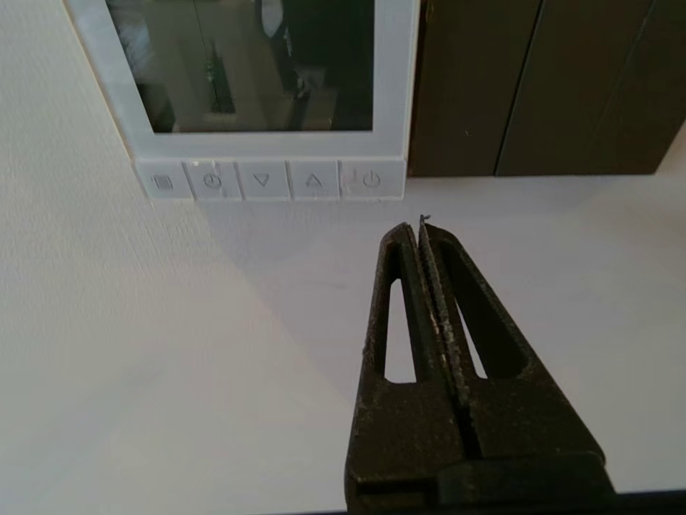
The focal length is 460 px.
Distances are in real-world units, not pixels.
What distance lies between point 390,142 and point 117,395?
246 millimetres

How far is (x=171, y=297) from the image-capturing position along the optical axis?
0.722 ft

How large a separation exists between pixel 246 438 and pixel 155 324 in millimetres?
130

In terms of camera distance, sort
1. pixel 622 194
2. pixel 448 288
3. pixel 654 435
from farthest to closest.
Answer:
pixel 654 435 → pixel 622 194 → pixel 448 288

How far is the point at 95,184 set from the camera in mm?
175

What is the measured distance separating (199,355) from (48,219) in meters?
0.104

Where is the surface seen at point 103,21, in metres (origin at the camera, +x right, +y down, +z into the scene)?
(-0.058, -0.057, 0.113)

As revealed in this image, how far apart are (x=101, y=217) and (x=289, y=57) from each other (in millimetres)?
113

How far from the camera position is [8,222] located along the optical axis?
0.190m

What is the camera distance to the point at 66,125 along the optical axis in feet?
0.525

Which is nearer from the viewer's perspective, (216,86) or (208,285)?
(216,86)

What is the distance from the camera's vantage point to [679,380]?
0.276 meters

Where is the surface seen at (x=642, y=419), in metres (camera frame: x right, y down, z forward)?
(0.203, 0.110, 0.306)

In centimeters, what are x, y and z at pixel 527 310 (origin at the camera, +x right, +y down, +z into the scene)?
(9.2, 2.6, 22.7)

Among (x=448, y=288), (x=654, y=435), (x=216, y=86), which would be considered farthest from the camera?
(x=654, y=435)

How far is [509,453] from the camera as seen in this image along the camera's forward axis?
0.224 feet

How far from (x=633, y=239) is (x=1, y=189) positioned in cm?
25.8

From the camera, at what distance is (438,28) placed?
0.387ft

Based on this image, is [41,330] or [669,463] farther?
[669,463]

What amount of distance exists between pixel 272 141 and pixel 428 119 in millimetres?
46

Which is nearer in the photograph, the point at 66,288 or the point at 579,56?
the point at 579,56

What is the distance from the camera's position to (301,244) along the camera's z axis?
19.3 centimetres

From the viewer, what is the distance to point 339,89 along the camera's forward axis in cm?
12.5
